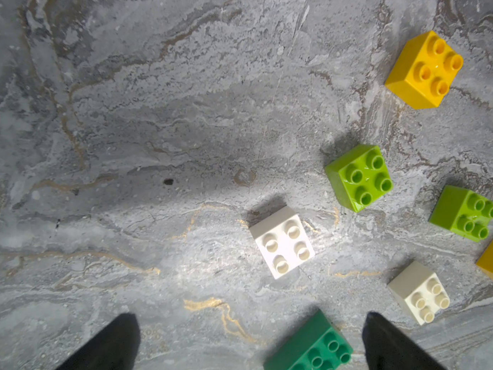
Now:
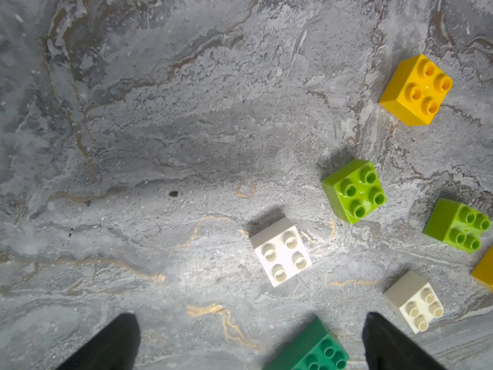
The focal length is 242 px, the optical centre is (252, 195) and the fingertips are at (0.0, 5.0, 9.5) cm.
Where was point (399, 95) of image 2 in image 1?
[407, 74]
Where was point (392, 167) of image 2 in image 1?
[398, 153]
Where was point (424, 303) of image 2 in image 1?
[431, 294]
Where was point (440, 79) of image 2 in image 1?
[450, 58]
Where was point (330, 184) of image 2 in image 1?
[334, 170]
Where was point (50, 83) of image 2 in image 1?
[31, 60]
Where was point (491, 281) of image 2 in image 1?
out of view
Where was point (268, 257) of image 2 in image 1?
[269, 247]
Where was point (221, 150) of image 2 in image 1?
[219, 134]
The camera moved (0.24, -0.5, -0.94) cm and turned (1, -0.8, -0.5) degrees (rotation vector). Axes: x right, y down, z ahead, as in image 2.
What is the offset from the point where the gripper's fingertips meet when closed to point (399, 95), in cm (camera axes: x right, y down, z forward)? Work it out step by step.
Match in image 1: (407, 74)
Lens distortion: small
Without the rotation = (407, 74) rotated by (-1, 0.8, 0.5) degrees = (411, 80)
Disparity in y = 80 - 95 = -15 px
Pixels from centre = 80 - 195 = -115 px
Depth = (focal length * move down - pixels from centre * move ahead) / disparity = (242 * (-0.5) - (-115) * (-0.94)) / (-15) = (-121 - 108.1) / (-15) = -229.1 / (-15) = 15.3 cm
Right of the camera: about 9.3 cm
Down from the camera: about -5.9 cm
Offset = (right, down, depth) - fingertips = (9.3, -5.9, 15.3) - (0.0, 5.0, 9.5) = (9.3, -10.9, 5.8) cm
Between the fingers? no
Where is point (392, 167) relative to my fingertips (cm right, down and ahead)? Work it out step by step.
Match in image 1: (398, 153)
Lens distortion: small
Without the rotation = (398, 153) rotated by (-1, 0.8, 0.5) degrees = (403, 158)
Disparity in x = 403 - 392 = 11 px
Pixels from centre = 403 - 252 = 151 px
Depth = (focal length * move right - pixels from centre * move ahead) / disparity = (242 * 0.24 - 151 * (-0.94)) / 11 = (58.08 - (-141.94)) / 11 = 200.02 / 11 = 18.2 cm
Right of the camera = (x - centre x) * depth / focal length = (392 - 252) * 18.2 / 242 = 10.5 cm
Down from the camera = (y - centre y) * depth / focal length = (167 - 195) * 18.2 / 242 = -2.1 cm
Offset = (right, down, depth) - fingertips = (10.5, -2.1, 18.2) - (0.0, 5.0, 9.5) = (10.5, -7.1, 8.7) cm
Between the fingers? no
